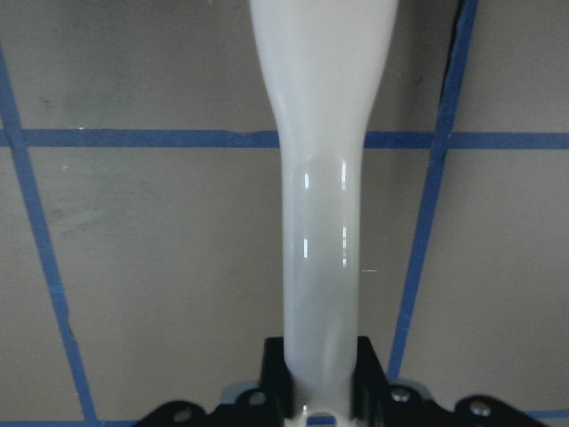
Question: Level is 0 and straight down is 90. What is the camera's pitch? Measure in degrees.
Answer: 63°

